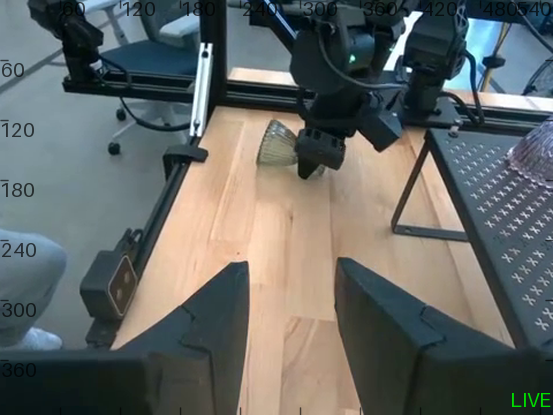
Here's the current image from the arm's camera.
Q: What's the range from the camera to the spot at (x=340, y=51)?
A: About 34.5 centimetres.
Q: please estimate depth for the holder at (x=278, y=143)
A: About 53.4 centimetres.
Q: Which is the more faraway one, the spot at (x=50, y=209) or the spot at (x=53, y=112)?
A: The spot at (x=53, y=112).
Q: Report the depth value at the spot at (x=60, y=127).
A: About 217.7 centimetres.
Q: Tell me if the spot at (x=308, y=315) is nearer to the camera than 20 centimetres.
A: No.
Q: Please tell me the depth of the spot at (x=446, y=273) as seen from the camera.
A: About 41.3 centimetres.
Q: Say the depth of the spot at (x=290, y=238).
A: About 43.6 centimetres.
